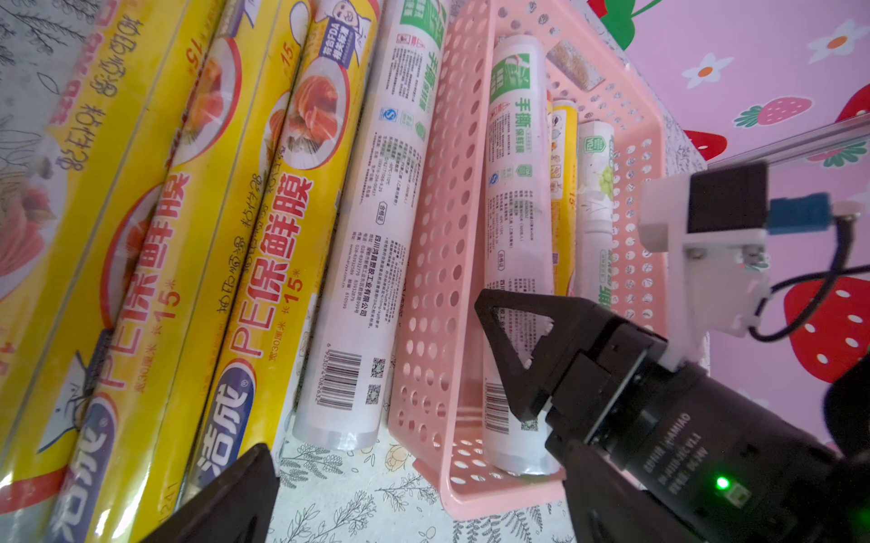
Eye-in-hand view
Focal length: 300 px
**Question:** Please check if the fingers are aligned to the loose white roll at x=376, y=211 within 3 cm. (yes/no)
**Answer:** No.

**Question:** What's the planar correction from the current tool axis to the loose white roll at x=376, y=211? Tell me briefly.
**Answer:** Move the gripper 2.9 cm left and 4.0 cm up.

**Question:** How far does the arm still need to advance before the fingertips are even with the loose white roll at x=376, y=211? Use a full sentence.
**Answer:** The gripper's remaining advance to be level with the loose white roll at x=376, y=211 is 11.6 cm.

